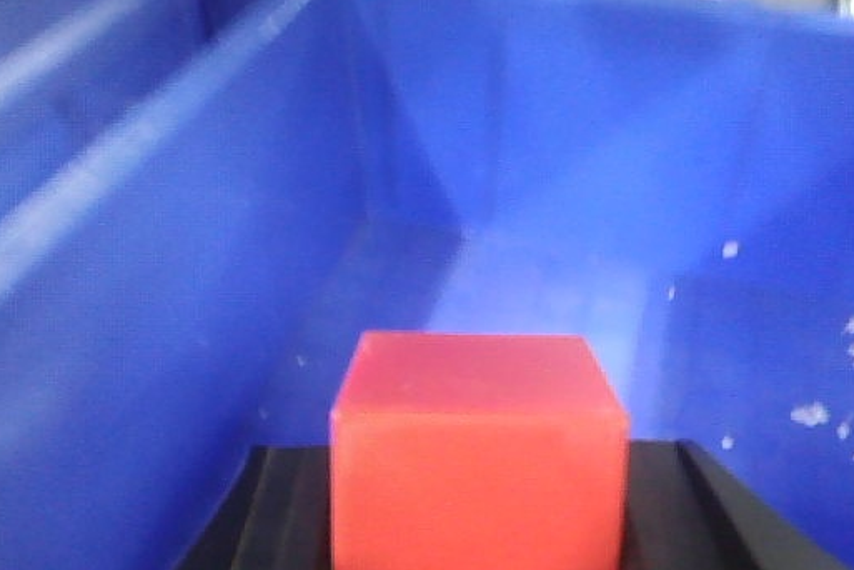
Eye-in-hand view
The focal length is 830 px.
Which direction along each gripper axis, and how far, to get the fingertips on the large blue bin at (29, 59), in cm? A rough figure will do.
18 cm left, 3 cm up and 26 cm forward.
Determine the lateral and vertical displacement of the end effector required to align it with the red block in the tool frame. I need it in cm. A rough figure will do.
0 cm right and 2 cm up.
